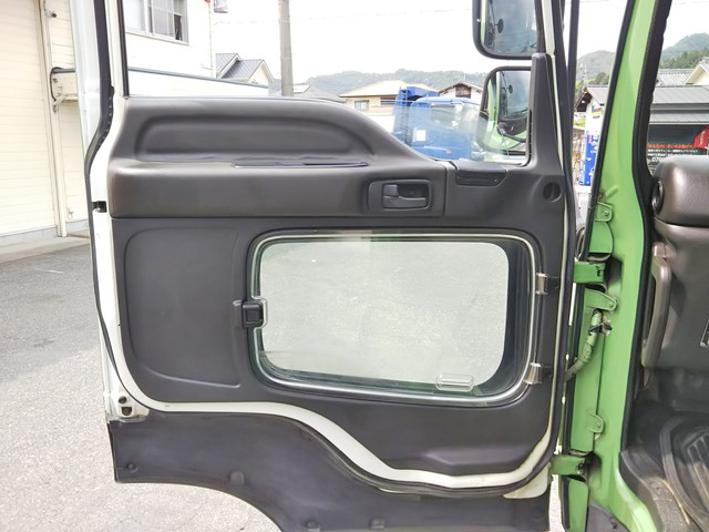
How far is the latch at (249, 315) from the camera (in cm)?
128.7
